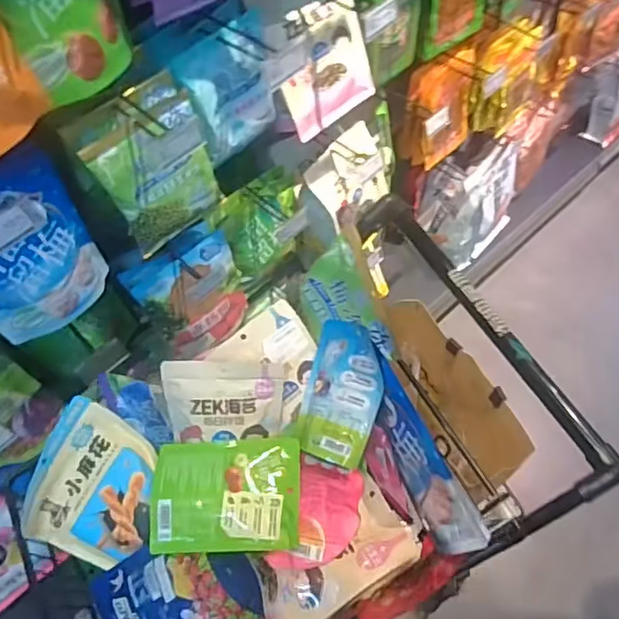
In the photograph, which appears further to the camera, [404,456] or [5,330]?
[5,330]

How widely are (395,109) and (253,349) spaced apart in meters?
0.867

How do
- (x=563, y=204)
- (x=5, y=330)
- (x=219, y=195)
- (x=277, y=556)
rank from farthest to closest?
(x=563, y=204), (x=219, y=195), (x=5, y=330), (x=277, y=556)

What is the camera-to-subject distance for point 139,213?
2.864 ft

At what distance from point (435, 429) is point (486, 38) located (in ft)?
3.652

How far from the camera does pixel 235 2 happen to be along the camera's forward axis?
910 mm

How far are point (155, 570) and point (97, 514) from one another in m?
0.120

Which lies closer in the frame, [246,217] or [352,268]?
[352,268]

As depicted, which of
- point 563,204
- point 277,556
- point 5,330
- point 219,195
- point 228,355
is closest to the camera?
point 277,556

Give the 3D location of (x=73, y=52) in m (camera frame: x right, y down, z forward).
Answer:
(-0.276, -0.303, 0.689)

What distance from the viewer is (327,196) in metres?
1.151

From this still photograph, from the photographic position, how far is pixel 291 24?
3.126 ft

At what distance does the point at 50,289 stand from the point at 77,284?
0.040 meters

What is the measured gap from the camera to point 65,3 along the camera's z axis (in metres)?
0.663

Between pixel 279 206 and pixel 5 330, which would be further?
pixel 279 206

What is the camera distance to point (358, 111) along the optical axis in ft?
4.058

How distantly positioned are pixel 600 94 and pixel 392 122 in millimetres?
955

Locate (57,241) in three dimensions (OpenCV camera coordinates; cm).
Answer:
(-36.0, -9.7, 83.4)

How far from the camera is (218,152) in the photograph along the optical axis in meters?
0.971

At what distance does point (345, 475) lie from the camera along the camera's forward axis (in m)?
0.687

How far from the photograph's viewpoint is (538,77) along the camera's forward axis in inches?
62.35

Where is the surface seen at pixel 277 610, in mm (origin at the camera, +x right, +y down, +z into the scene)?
(-37, 358, 655)

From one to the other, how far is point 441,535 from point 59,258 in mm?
655
